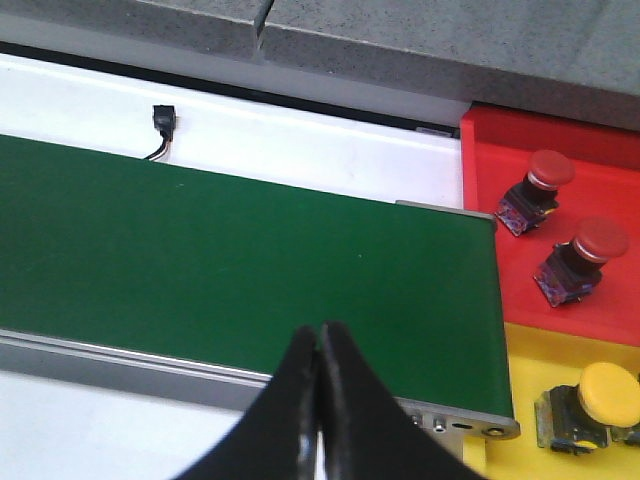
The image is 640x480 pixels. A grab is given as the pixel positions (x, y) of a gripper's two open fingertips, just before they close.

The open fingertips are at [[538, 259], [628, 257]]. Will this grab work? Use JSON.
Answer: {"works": true}

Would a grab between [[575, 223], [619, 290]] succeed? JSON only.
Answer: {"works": true}

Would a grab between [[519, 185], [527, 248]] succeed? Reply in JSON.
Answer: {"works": false, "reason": "finger_hits_object"}

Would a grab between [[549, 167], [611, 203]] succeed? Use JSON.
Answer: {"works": false, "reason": "slips"}

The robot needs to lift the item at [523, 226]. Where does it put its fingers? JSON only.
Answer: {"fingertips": [[506, 172], [569, 206]]}

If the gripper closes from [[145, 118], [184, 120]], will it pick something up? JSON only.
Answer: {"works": true}

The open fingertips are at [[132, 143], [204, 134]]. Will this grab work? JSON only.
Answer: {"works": false, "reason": "slips"}

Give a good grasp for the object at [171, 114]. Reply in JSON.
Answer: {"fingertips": [[135, 124], [194, 120]]}

